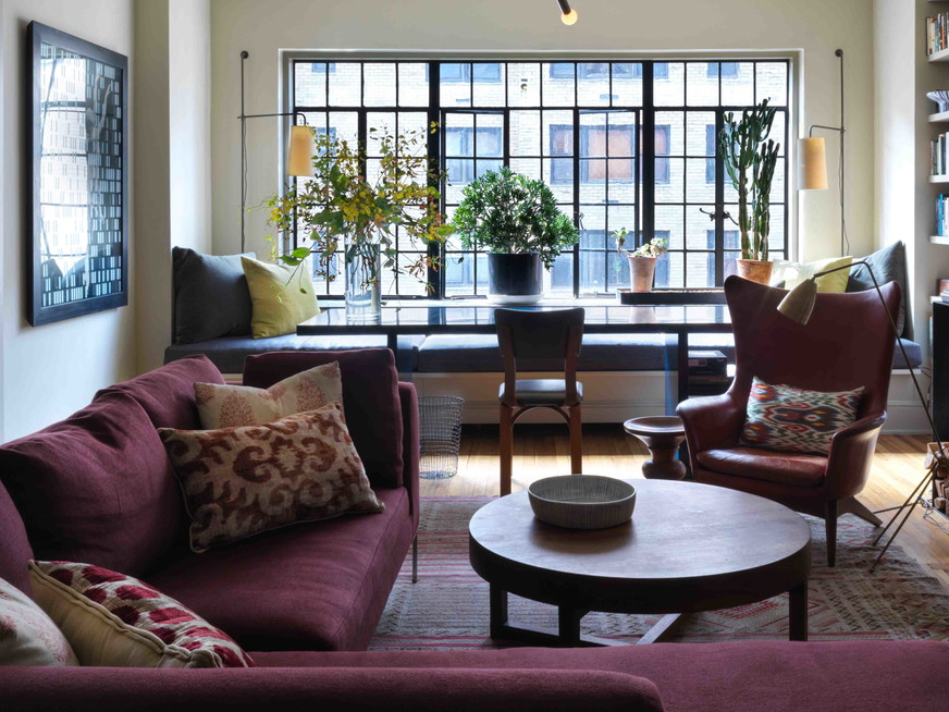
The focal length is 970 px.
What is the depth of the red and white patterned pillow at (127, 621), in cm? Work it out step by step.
Edge pixels: (29, 564), (252, 663)
Real span ≈ 37.0 cm
Span in the image = √((252 − 29)² + (663 − 564)²) = 244 px
Distance from the camera = focal length × real span / span in the image = 970 × 37.0 / 244 = 147.1 cm
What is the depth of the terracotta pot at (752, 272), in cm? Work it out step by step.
Edge pixels: (736, 271), (772, 271)
Real span ≈ 22.7 cm
Span in the image = 772 − 736 = 36 px
Distance from the camera = focal length × real span / span in the image = 970 × 22.7 / 36 = 611.6 cm
